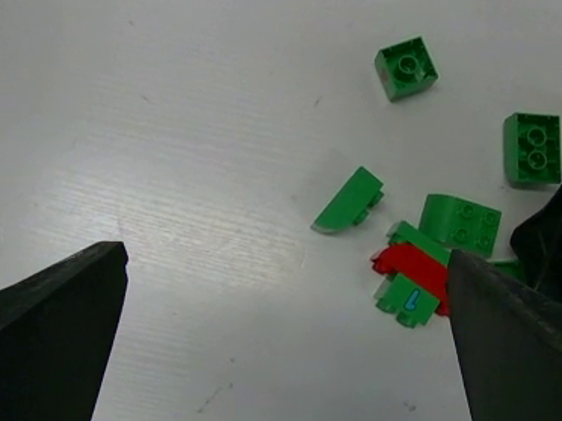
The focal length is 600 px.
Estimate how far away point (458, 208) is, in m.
0.386
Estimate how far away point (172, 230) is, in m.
0.388
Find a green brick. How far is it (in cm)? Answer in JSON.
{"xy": [402, 233], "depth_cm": 37.1}
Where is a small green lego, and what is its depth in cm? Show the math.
Pixel: (455, 222)
Opposite edges: (421, 212), (495, 234)
Size in pixels = √((495 − 421)² + (234 − 212)²) = 77 px
Physical size ≈ 4.9 cm
Distance = focal length × physical size / size in pixels = 600 × 4.9 / 77 = 38.2 cm
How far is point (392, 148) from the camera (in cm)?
40.9
